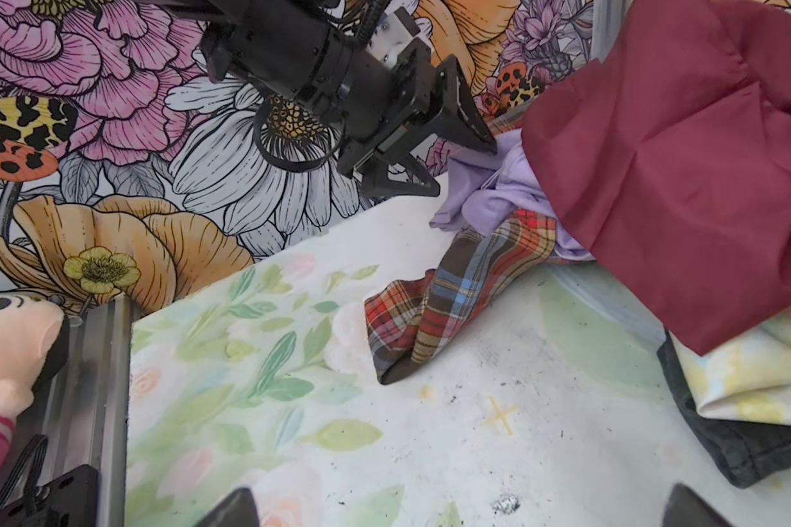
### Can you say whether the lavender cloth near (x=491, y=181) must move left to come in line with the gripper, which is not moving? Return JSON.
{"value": true}

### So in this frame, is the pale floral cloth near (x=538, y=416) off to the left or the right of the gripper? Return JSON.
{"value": "right"}

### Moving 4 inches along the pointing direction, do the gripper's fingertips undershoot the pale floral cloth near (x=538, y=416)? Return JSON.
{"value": true}

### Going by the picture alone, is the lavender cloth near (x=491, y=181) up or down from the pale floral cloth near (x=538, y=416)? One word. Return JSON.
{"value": "up"}

